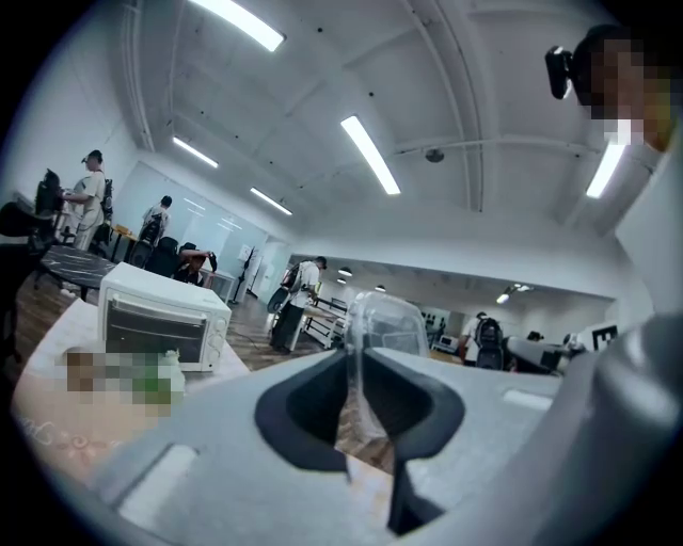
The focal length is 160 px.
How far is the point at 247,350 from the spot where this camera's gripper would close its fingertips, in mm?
2502

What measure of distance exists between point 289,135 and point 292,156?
0.550m

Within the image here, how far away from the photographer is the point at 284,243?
514.5 centimetres

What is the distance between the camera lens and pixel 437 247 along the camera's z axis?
265.9 cm

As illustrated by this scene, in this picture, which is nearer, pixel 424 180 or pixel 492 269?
pixel 492 269

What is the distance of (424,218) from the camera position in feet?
9.785

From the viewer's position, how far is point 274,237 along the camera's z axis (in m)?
4.723

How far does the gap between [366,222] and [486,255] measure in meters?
2.611

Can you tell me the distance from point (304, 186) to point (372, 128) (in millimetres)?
2570

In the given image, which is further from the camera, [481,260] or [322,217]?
[322,217]

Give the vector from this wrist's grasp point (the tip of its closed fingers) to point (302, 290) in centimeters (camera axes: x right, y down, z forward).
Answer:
(-73.5, 27.4, 237.1)

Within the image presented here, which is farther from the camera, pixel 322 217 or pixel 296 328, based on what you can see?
pixel 322 217

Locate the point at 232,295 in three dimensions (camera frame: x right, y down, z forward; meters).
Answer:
(-3.152, 0.705, 3.786)

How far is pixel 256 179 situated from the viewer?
3896 millimetres

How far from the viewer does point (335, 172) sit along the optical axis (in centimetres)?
320.5

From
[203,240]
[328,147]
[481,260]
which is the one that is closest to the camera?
[481,260]

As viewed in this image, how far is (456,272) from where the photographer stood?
2.349 metres

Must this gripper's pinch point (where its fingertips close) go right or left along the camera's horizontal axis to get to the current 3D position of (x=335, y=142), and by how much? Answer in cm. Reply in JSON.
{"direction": "left", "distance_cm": 23.8}

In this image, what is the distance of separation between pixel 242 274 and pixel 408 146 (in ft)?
15.657

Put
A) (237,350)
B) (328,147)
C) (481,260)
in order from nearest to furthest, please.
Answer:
(237,350) → (481,260) → (328,147)

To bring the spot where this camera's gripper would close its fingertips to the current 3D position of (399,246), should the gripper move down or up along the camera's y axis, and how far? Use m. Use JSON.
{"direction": "up", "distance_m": 0.514}

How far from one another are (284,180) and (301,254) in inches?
86.67

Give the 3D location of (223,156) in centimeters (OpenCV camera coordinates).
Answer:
(-329.2, -300.7, 308.1)

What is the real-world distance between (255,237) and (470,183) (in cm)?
520.3

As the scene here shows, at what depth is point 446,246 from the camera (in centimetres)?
256.3

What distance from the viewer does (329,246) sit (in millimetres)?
4288

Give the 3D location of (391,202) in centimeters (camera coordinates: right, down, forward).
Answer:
(100.6, -161.1, 358.5)
